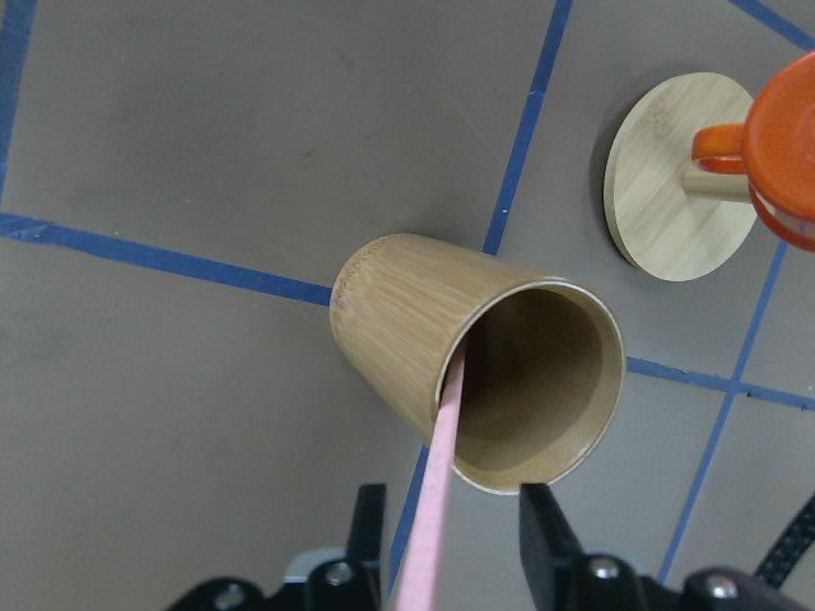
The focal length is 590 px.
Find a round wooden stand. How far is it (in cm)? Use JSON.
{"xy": [662, 178], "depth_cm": 35.6}
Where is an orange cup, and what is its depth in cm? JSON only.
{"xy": [783, 153], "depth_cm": 21.8}
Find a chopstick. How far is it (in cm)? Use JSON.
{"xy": [439, 472], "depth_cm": 16.0}
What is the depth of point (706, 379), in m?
0.43
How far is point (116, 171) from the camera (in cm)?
25.5
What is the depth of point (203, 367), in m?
0.29
